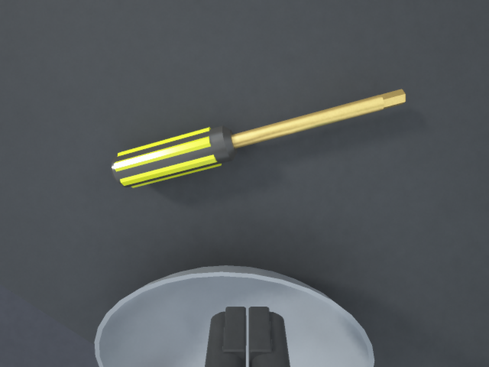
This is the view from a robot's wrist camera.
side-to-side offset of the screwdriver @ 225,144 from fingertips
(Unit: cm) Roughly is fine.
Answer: I'd say 1 centimeter left.
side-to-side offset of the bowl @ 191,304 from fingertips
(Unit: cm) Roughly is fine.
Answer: I'd say 4 centimeters left.
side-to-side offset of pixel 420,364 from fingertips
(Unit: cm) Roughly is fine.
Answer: I'd say 16 centimeters right.
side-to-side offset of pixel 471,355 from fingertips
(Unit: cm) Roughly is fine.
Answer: I'd say 19 centimeters right.
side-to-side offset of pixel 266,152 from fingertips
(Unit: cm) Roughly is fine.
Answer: I'd say 1 centimeter right.
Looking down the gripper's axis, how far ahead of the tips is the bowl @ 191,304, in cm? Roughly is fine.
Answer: Around 7 centimeters forward.
